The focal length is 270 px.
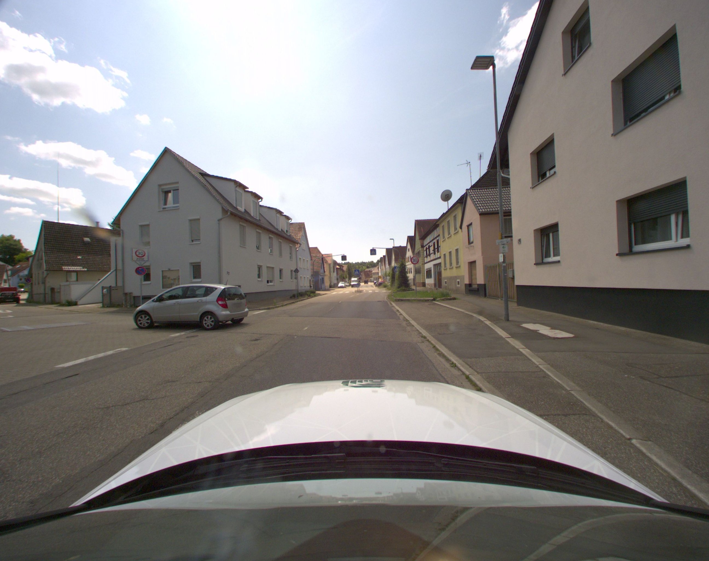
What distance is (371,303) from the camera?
721 inches

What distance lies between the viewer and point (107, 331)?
9155 millimetres

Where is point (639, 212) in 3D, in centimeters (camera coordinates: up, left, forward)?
(147, -629, 595)

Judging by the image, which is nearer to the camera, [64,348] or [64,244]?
[64,348]

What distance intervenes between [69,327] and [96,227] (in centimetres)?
3569

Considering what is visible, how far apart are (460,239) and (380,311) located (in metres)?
11.9

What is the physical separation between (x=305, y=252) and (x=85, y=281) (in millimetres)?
25977

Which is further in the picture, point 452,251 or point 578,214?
point 452,251

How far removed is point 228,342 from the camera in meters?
6.92

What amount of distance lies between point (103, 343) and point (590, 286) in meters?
13.2

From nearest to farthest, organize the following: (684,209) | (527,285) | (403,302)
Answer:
(684,209) < (527,285) < (403,302)

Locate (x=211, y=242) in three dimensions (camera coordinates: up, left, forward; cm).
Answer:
(246, 1013, 1822)

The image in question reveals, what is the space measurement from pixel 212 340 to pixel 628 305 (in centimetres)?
1027

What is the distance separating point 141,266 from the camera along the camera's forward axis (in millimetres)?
19627

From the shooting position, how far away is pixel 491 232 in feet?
54.2

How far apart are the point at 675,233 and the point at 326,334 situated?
8.08 meters

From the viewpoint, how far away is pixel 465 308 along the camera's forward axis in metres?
11.9

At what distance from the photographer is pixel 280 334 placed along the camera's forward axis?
25.3 feet

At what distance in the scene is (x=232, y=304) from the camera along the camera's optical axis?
9238 mm

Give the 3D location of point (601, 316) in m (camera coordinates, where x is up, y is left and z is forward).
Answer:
(-0.97, -6.29, 6.89)

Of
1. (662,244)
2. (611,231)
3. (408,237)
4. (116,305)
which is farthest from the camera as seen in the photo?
(408,237)

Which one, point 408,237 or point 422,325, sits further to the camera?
point 408,237

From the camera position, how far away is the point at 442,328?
8062 mm
